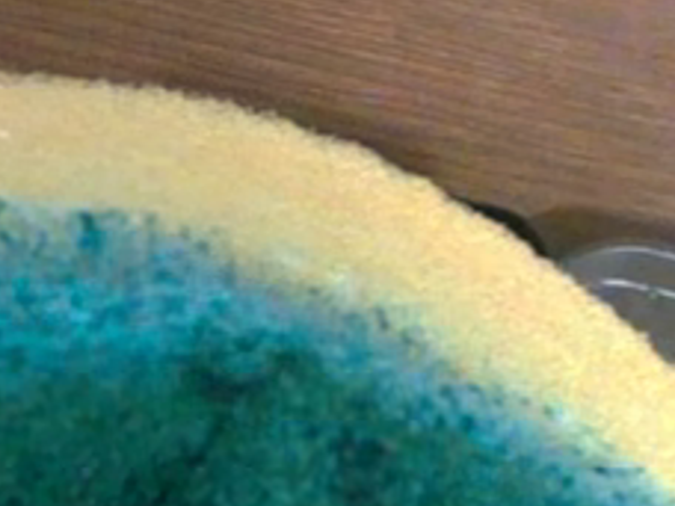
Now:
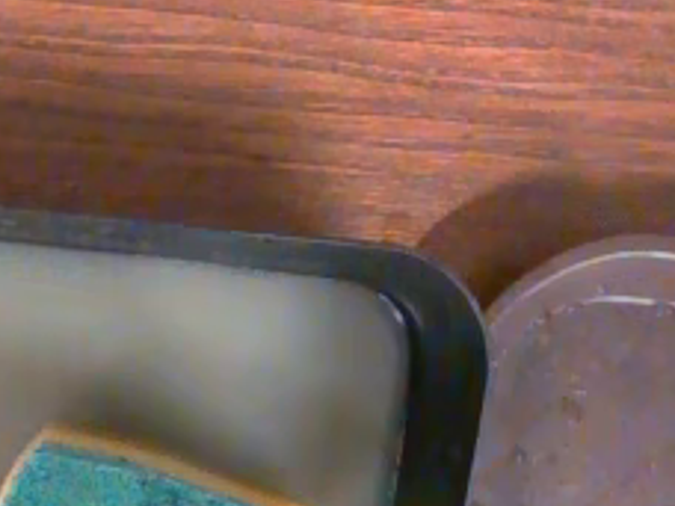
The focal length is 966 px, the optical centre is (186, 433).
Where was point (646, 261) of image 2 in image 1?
[648, 256]
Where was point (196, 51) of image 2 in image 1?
[382, 106]
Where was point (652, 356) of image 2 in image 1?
[645, 322]
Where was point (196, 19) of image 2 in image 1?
[384, 88]
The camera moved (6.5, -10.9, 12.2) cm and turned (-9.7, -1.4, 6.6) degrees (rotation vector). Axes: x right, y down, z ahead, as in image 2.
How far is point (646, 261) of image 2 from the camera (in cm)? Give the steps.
Match in image 1: (648, 256)
Lens distortion: small
Without the rotation = (648, 256) rotated by (9.7, 1.4, -6.6) degrees = (668, 19)
Disparity in y = 19 - 261 = -242 px
Pixels from centre = 19 - 433 = -414 px
Depth = (focal length * move down - pixels from centre * move ahead) / disparity = (966 * (-10.9) - (-414) * 12.2) / (-242) = (-10529.4 - (-5050.8)) / (-242) = -5478.6 / (-242) = 22.6 cm
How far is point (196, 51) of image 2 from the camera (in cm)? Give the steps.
Match in image 1: (382, 106)
Lens distortion: small
Without the rotation = (382, 106) rotated by (9.7, 1.4, -6.6) degrees = (371, -116)
Disparity in x = 371 - 196 = 175 px
Pixels from centre = 371 - 186 = 185 px
Depth = (focal length * move right - pixels from centre * move ahead) / disparity = (966 * 6.5 - 185 * 12.2) / 175 = (6279 - 2257) / 175 = 4022 / 175 = 23.0 cm
